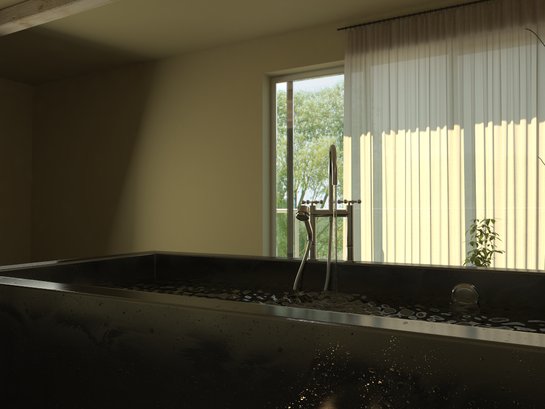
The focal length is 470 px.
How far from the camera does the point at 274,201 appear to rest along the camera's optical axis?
472cm

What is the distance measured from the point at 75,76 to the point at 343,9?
3.64 meters

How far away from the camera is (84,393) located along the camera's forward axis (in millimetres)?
1141

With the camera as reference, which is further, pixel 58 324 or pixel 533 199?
pixel 533 199

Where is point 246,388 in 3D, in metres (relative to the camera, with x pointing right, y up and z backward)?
(-0.05, -0.37, -0.92)

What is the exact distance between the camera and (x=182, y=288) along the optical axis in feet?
6.41

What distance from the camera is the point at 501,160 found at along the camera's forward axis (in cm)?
356

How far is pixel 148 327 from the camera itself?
1049 mm

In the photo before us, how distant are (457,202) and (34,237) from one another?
5.29m

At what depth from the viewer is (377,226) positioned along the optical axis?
4012 mm

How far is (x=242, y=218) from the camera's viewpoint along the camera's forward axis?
15.4ft

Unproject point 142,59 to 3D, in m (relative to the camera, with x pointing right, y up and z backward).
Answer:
(-1.45, 1.54, -5.29)

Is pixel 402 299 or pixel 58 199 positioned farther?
pixel 58 199

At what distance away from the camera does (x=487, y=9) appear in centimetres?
364

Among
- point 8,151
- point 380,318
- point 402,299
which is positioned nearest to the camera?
point 380,318

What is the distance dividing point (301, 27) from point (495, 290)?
340 centimetres

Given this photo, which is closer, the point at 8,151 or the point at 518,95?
the point at 518,95

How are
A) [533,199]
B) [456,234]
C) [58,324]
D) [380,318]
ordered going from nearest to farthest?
1. [380,318]
2. [58,324]
3. [533,199]
4. [456,234]

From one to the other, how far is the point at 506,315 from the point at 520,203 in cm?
237

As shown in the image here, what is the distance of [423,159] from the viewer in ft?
12.6

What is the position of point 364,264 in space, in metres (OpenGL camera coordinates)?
(0.35, -0.26, -1.82)

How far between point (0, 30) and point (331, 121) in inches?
118

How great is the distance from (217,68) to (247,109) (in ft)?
1.95
